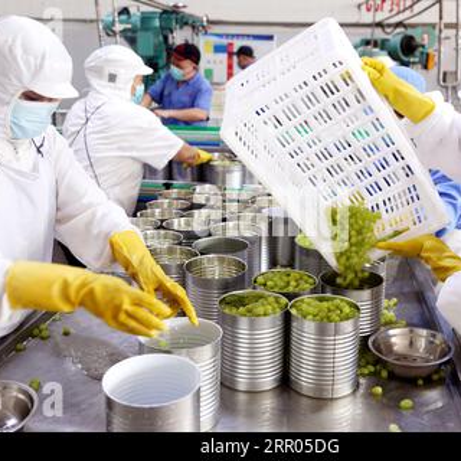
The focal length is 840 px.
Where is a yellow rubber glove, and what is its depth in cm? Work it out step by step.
Location: (85, 296)
Endpoints: (6, 277), (172, 316)
Span in the image = √((172 − 6)² + (316 − 277)²) = 171 px
Actual span ≈ 32.1 cm
Depth = focal length × actual span ÷ span in the image = 840 × 32.1 ÷ 171 = 157.7 cm
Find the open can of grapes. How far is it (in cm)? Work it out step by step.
Location: (323, 346)
Endpoints: (323, 294), (324, 398)
Span in the image = √((324 − 323)² + (398 − 294)²) = 104 px
Actual span ≈ 21.1 cm
Depth = focal length × actual span ÷ span in the image = 840 × 21.1 ÷ 104 = 170.4 cm
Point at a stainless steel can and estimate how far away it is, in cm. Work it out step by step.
Location: (198, 353)
Endpoints: (175, 319), (218, 419)
Span in the image = √((218 − 175)² + (419 − 319)²) = 109 px
Actual span ≈ 21.9 cm
Depth = focal length × actual span ÷ span in the image = 840 × 21.9 ÷ 109 = 168.8 cm
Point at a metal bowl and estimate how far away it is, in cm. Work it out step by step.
Location: (411, 350)
Endpoints: (368, 343), (451, 356)
Span in the image = √((451 − 368)² + (356 − 343)²) = 84 px
Actual span ≈ 19.3 cm
Depth = focal length × actual span ÷ span in the image = 840 × 19.3 ÷ 84 = 193.0 cm
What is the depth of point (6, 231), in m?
1.93
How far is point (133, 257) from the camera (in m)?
1.97
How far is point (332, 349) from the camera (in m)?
1.68
